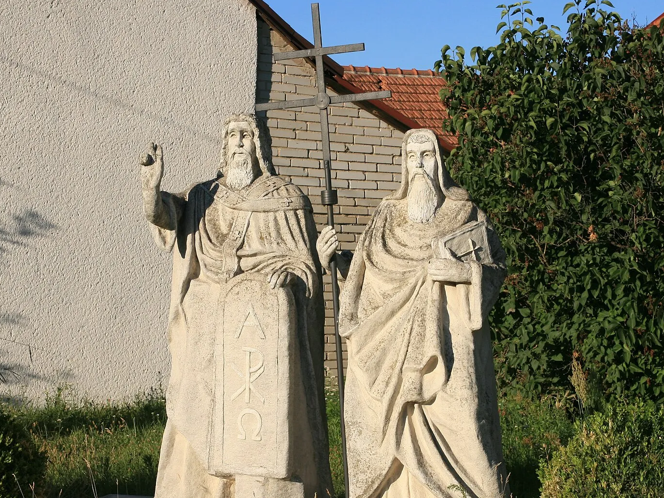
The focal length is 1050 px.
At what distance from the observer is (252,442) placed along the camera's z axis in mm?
5717

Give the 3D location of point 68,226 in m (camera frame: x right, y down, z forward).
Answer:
(-2.58, -0.22, 10.32)

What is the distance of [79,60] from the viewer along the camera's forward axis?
34.2 ft

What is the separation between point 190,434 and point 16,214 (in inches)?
191

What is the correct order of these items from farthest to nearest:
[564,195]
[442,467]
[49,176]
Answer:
[49,176] > [564,195] > [442,467]

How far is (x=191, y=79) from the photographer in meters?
10.9

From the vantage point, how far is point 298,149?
11273 millimetres

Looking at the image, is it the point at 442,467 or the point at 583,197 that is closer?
the point at 442,467

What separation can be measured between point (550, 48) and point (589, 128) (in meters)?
0.83

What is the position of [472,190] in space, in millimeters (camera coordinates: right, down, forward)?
(1214, -510, 9081)

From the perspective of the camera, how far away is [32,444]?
21.0 ft

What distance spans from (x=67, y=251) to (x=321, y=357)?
16.5ft

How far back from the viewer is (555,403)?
8.93 metres

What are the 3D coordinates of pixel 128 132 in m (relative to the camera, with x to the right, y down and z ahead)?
(-2.05, -1.17, 10.60)

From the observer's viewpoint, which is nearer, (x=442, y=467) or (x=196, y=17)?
(x=442, y=467)

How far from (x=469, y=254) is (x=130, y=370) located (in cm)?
598

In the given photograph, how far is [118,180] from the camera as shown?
10.5 m

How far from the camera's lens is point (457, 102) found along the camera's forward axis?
30.4ft

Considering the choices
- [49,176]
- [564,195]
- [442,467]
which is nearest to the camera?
[442,467]

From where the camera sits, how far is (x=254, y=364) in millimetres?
5760

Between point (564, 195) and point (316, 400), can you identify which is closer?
point (316, 400)

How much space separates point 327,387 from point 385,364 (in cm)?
624

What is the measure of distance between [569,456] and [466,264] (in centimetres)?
112
